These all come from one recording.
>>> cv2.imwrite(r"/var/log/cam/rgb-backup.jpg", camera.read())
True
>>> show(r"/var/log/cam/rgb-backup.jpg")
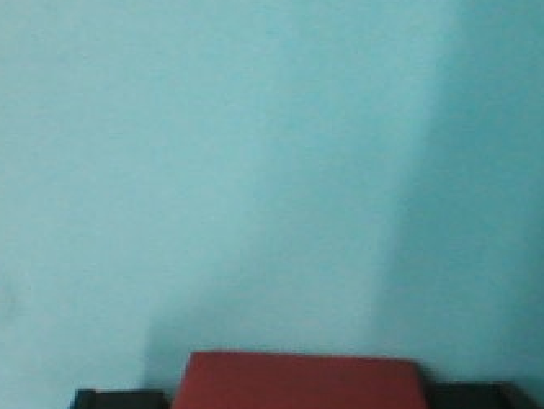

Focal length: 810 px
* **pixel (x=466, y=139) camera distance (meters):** 0.123
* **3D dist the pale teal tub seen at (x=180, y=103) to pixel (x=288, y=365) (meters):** 0.043
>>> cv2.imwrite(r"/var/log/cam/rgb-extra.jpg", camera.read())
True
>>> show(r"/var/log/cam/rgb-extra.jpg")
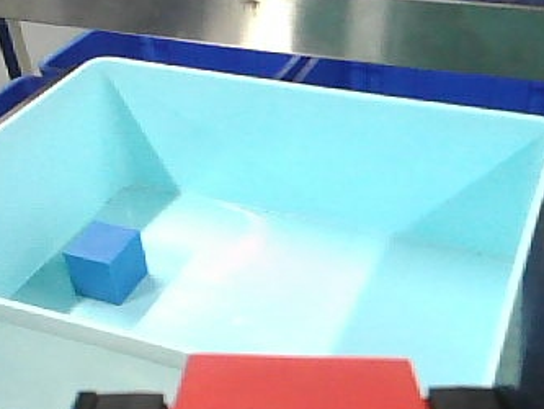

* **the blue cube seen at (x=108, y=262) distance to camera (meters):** 0.480
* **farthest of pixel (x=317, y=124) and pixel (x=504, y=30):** pixel (x=504, y=30)
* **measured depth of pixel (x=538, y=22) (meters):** 0.597
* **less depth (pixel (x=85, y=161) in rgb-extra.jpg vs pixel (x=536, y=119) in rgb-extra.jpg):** pixel (x=536, y=119) in rgb-extra.jpg
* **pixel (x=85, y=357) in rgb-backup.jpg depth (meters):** 0.134
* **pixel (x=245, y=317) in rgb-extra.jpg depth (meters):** 0.483
